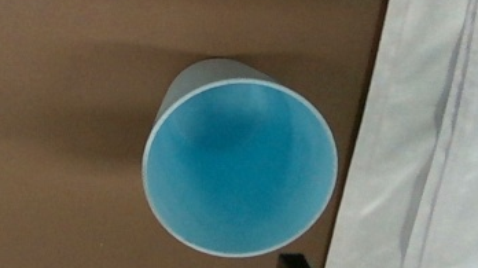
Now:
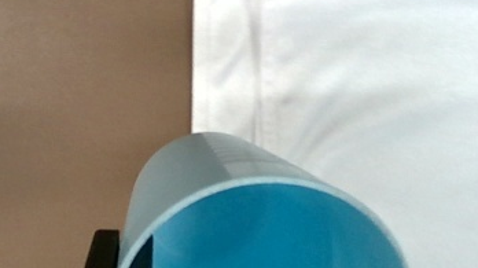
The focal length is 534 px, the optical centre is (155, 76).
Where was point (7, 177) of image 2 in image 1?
[141, 69]
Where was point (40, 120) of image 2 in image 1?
[192, 1]
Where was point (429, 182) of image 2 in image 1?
out of view
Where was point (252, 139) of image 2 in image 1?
[452, 59]
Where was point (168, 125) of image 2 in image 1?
[351, 28]
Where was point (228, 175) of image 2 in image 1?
moved
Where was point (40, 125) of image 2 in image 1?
[191, 8]
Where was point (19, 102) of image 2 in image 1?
out of view
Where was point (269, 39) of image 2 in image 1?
out of view
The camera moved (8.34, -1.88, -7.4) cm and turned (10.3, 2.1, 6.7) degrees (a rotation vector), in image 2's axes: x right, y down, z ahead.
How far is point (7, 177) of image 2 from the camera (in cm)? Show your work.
Match in image 1: (141, 69)
Lens distortion: small
With the camera's turn undone = (141, 69) rotated by (-10.3, -2.1, -6.7) degrees = (126, 169)
Parallax in x = 126 - 7 = 119 px
Pixels from centre = 126 - 155 = -29 px
Depth = (focal length × move right - pixels from centre × move ahead) / parallax = (534 × 8.34 - (-29) × (-7.4)) / 119 = (4453.56 - 214.6) / 119 = 4238.96 / 119 = 35.6 cm
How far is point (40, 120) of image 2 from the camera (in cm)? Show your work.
Match in image 1: (192, 1)
Lens distortion: small
With the camera's turn undone = (192, 1) rotated by (-10.3, -2.1, -6.7) degrees = (169, 95)
Parallax in x = 169 - 40 = 129 px
Pixels from centre = 169 - 155 = 14 px
Depth = (focal length × move right - pixels from centre × move ahead) / parallax = (534 × 8.34 - 14 × (-7.4)) / 129 = (4453.56 - (-103.6)) / 129 = 4557.16 / 129 = 35.3 cm
